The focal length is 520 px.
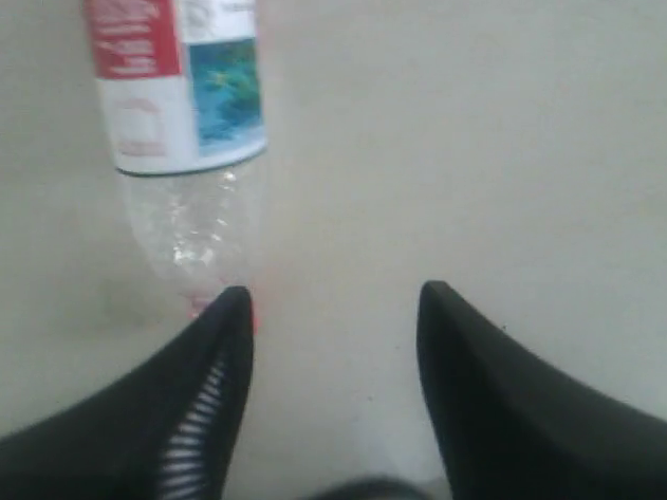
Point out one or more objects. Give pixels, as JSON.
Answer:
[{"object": "water bottle", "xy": [181, 103]}]

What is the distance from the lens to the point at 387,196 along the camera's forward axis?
25.5cm

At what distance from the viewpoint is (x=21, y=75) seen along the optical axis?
0.26m

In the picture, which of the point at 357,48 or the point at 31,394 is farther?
the point at 31,394

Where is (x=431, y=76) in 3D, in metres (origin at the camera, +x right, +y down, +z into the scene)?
(0.044, -0.078, 0.232)

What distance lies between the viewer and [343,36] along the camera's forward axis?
9.06 inches

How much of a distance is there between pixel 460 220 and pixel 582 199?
0.183ft

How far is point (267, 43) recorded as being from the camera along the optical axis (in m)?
0.24

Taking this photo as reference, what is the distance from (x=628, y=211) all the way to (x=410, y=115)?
110mm

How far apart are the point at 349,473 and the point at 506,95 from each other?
0.24 metres

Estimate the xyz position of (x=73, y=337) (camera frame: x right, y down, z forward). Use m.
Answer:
(-0.155, 0.052, 0.316)

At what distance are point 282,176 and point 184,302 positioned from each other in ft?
0.32

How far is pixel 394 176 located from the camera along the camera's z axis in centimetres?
25.0

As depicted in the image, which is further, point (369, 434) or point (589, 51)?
point (369, 434)

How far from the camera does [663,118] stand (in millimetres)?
225

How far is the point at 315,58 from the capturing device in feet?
0.77

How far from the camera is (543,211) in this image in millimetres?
248
